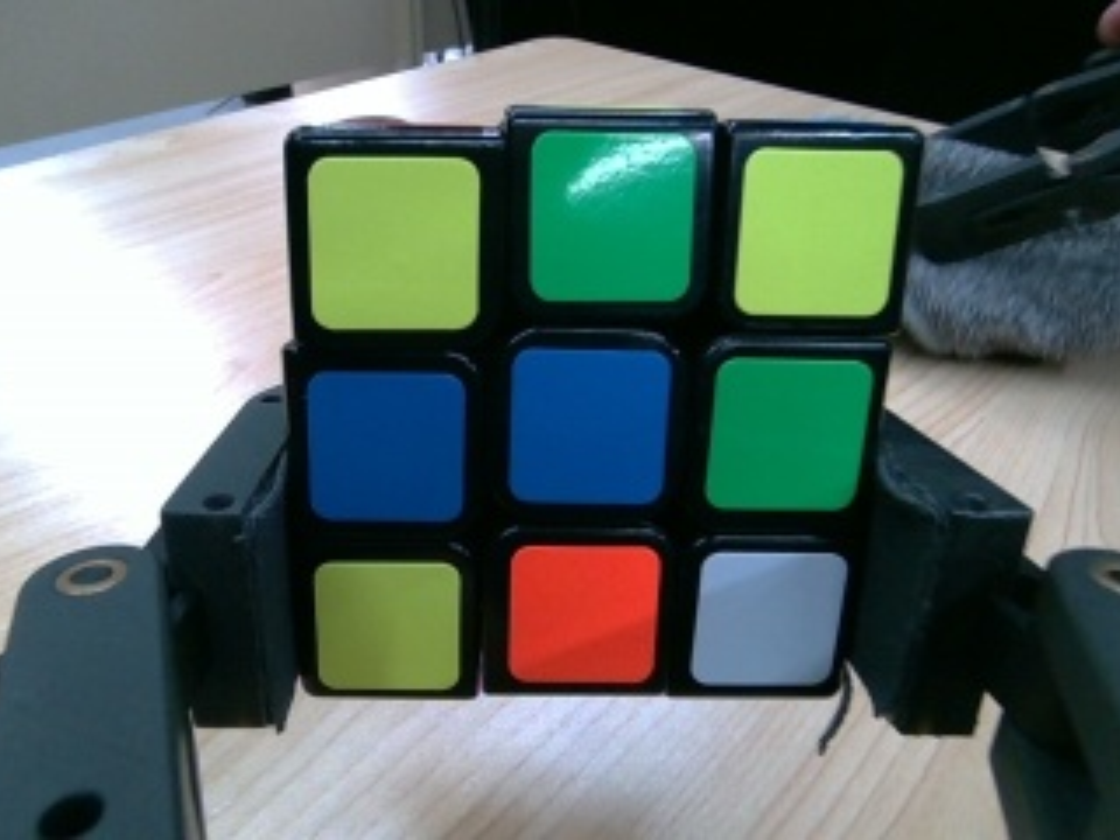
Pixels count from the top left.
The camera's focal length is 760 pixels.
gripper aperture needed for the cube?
63 mm

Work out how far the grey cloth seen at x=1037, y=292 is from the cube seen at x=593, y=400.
238 mm

